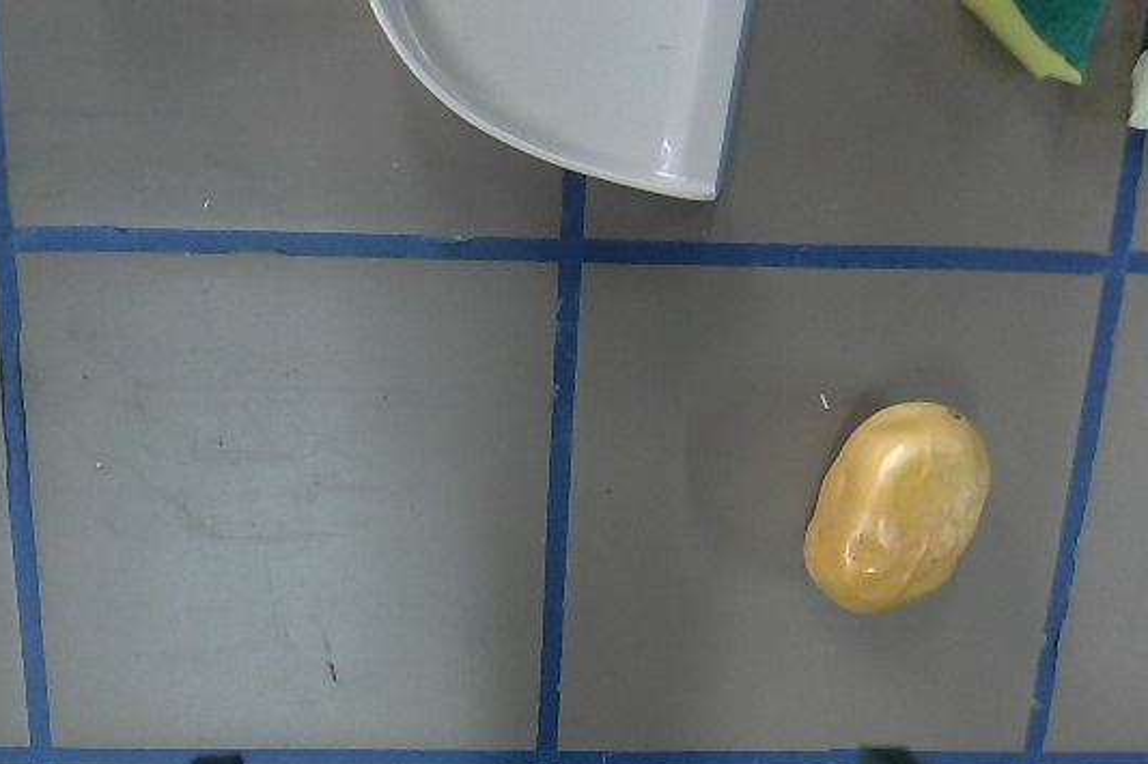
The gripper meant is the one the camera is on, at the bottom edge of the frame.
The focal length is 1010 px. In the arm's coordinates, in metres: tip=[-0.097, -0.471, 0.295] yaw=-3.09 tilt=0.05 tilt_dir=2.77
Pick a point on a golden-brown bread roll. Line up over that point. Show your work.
Golden-brown bread roll: pixel (897, 504)
Spot straight below the gripper: (483, 450)
Error right in the image ≈ 0.165 m
Error up in the image ≈ -0.018 m
Image right, in the arm's axes = (cos(yaw), sin(yaw)) = (cos(-3.09), sin(-3.09)) = (-0.999, -0.052)
Image up, in the arm's axes = (-sin(yaw), cos(yaw)) = (0.052, -0.999)
Move = error right × image right + error up × image up = 0.165 × (-0.999, -0.052) + (-0.018) × (0.052, -0.999) = (-0.166, 0.009) m
Target = tip + move = (-0.097, -0.471) + (-0.166, 0.009) = (-0.263, -0.462) m
Length of the move = √((-0.166)² + 0.009²) = 0.166 m
Lined up to begin with (within 0.02 m)? 0.166 ≥ 0.02, so no
